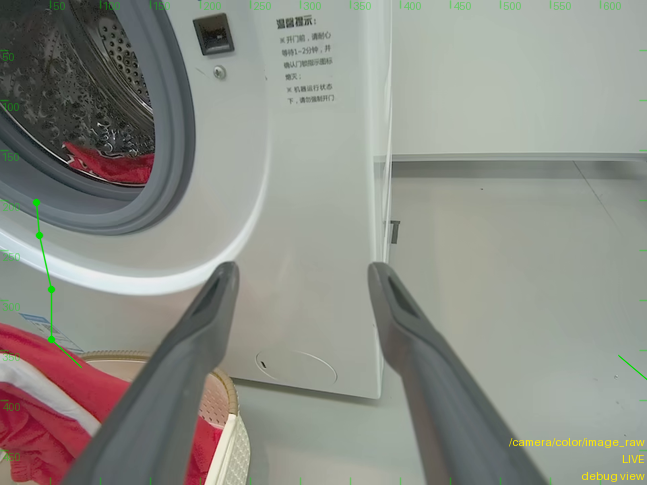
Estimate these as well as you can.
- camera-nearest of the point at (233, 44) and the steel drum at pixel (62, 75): the point at (233, 44)
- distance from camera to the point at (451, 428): 5.9 cm
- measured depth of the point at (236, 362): 43.3 cm
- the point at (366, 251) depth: 26.8 cm
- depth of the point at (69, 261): 36.7 cm
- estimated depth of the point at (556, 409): 42.0 cm
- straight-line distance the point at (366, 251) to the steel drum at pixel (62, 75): 60.1 cm
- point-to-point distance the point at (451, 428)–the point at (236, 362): 42.1 cm
